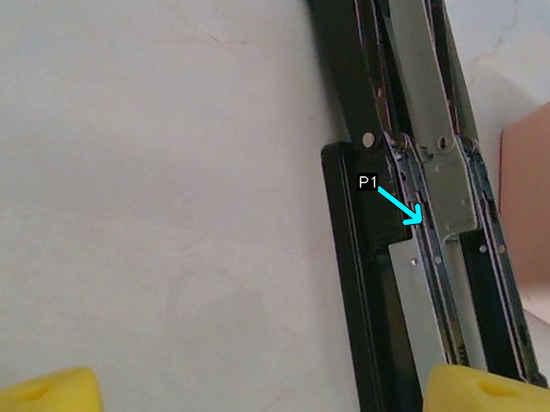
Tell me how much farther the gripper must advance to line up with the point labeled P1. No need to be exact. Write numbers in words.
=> Ten centimetres
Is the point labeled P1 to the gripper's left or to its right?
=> Right
